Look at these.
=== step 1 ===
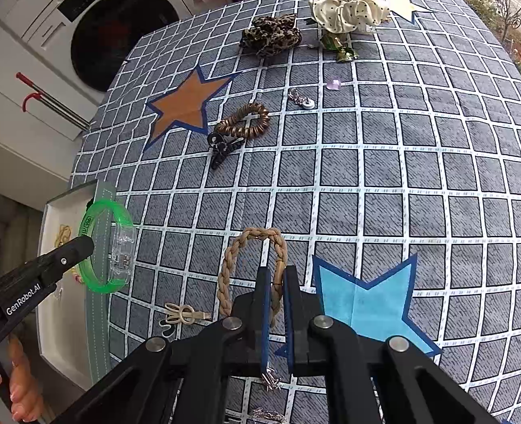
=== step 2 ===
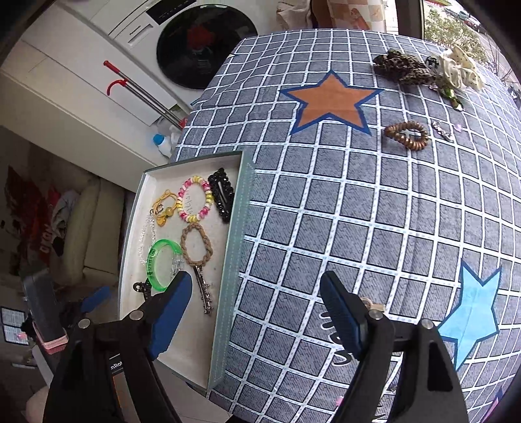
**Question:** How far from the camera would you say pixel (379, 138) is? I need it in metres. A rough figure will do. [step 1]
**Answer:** 0.21

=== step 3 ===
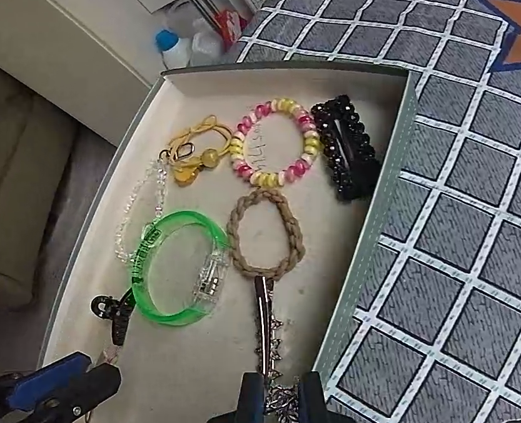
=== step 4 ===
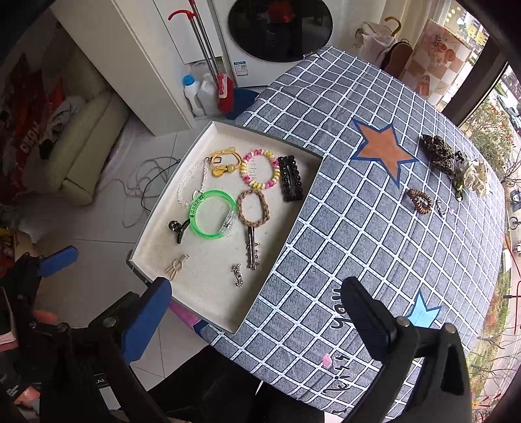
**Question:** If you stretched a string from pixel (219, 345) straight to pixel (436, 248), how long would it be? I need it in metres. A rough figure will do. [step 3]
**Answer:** 0.14

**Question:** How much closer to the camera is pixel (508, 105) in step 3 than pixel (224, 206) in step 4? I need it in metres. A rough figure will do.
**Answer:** 0.11

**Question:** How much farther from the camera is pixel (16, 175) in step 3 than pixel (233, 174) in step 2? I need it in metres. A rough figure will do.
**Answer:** 0.76

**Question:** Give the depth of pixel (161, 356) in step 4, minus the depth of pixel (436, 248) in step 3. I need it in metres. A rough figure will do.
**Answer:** 0.61

